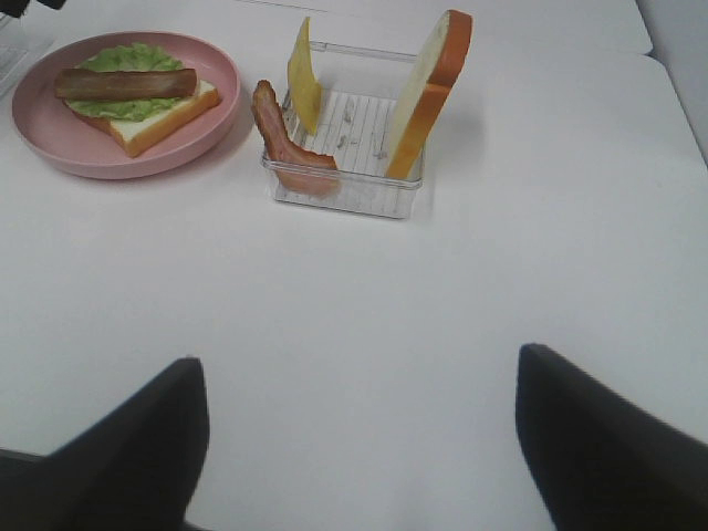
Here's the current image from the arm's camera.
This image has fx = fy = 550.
closer one? the surface at <243, 402> / the surface at <103, 81>
a) the surface at <103, 81> b) the surface at <243, 402>
=> b)
Camera-to-surface at <283, 495> range?
a) 327 millimeters b) 526 millimeters
=> a)
How far is the surface at <283, 495> located from the surface at <325, 124>?
a) 584 millimeters b) 350 millimeters c) 210 millimeters d) 974 millimeters
=> b)
How far is it from the surface at <226, 81> over to the surface at <243, 402>?
a) 606 millimeters b) 1095 millimeters c) 336 millimeters
=> c)
distance from camera to the surface at <226, 81>?
a) 166 millimeters b) 90 millimeters c) 558 millimeters d) 304 millimeters
=> c)
